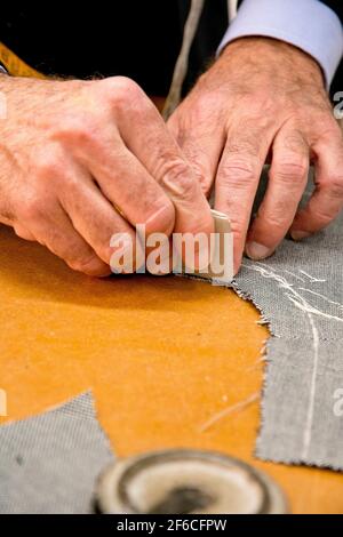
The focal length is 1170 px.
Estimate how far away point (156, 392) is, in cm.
58.5
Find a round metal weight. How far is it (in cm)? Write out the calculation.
Position in the image: (188, 486)
Edge pixels: (98, 483), (281, 493)
Size in pixels = √((281 − 98)² + (493 − 483)²) = 183 px
Real size ≈ 8.0 cm
Distance = focal length × real size / size in pixels = 1170 × 8.0 / 183 = 51.1 cm
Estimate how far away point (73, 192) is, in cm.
66.7
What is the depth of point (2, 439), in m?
0.544
